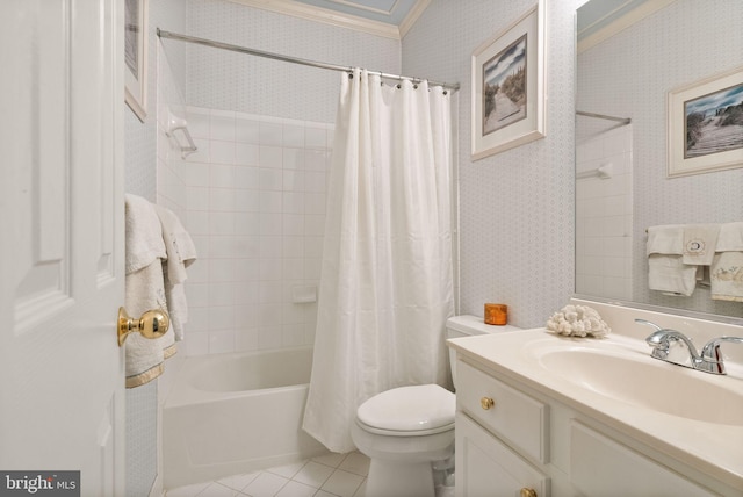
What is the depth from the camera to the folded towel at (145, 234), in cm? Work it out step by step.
Opposite edges: (129, 193), (129, 274)
Physical size parallel to the image plane ≈ 20.1 cm
Size in the image = 274 − 193 = 81 px
Focal length ≈ 350 px
Distance from the camera = focal length × physical size / size in the image = 350 × 20.1 / 81 = 86.9 cm
